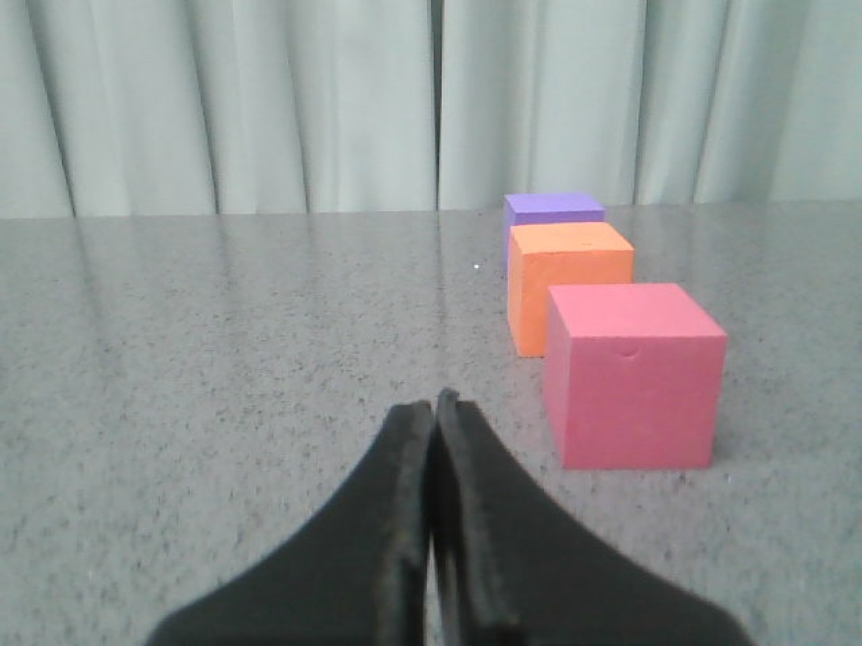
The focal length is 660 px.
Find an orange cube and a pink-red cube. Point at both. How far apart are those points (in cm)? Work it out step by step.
Orange cube: at (567, 252), depth ≈ 35.3 cm
Pink-red cube: at (636, 350), depth ≈ 25.4 cm
Difference across the image ≈ 4.4 cm
Depth difference = 35.3 − 25.4 = 9.9 cm
Distance = √(difference across the image² + depth difference²) = √(4.4² + 9.9²) = 10.8 cm
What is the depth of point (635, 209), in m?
0.70
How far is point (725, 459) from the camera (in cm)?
27.8
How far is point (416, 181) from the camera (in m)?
0.71
